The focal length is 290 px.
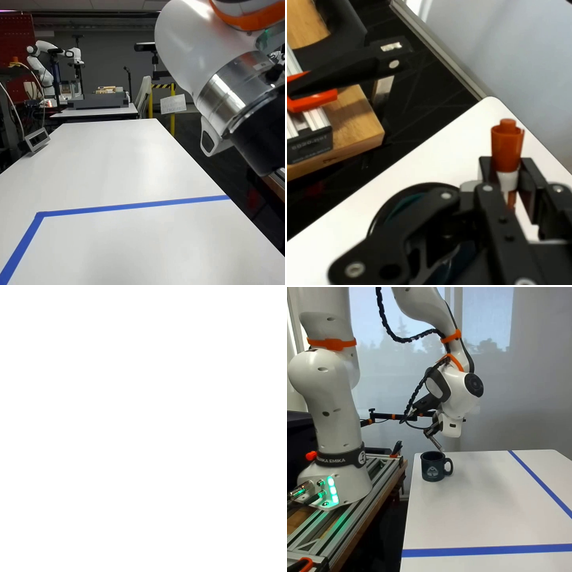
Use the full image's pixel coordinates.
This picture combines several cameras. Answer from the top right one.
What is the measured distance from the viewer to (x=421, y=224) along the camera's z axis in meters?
0.102

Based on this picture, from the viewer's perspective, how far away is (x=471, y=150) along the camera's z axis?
1.224 feet

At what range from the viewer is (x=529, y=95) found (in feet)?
4.007

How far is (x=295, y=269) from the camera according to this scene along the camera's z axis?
268 millimetres

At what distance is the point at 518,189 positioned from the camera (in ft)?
0.551

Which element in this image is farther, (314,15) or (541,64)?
(541,64)

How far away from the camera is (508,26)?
3.663ft

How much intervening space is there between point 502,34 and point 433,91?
1.382ft

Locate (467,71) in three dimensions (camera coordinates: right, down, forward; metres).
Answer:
(0.190, -0.354, 1.426)

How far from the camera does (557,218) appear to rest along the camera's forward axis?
10.5 centimetres

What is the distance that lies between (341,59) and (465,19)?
115.8 centimetres

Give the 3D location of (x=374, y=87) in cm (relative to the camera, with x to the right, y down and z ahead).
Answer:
(-5.1, -5.2, 27.9)

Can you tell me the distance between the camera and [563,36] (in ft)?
3.195

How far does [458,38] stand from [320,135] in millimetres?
1247

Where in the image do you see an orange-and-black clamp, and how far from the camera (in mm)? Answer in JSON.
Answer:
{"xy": [310, 91], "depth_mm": 225}

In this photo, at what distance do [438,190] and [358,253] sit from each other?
4.3cm

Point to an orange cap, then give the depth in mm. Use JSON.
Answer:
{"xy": [507, 146], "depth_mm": 161}

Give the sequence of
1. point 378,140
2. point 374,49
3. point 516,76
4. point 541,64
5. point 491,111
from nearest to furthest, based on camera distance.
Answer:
point 374,49 < point 378,140 < point 491,111 < point 541,64 < point 516,76

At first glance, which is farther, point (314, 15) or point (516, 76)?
point (516, 76)
